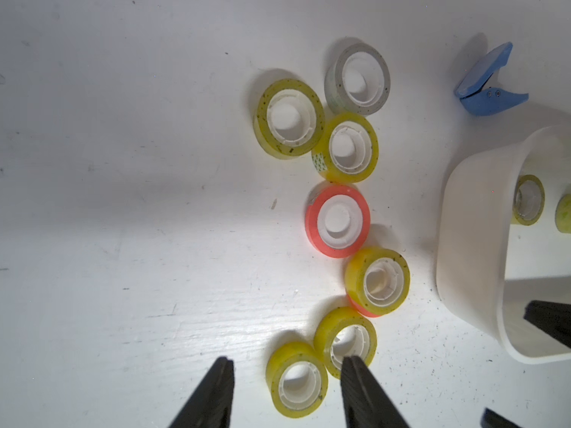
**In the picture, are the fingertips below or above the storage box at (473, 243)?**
The fingertips appear below the storage box at (473, 243) in the picture.

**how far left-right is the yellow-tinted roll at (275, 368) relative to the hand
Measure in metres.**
0.011 metres to the left, approximately.

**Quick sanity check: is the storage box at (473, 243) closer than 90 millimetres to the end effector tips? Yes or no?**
no

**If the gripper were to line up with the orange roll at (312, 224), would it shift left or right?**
Right for the orange roll at (312, 224).

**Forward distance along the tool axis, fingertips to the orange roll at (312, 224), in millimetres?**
Approximately 109 millimetres.

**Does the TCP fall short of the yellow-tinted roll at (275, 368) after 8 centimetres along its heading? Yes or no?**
no

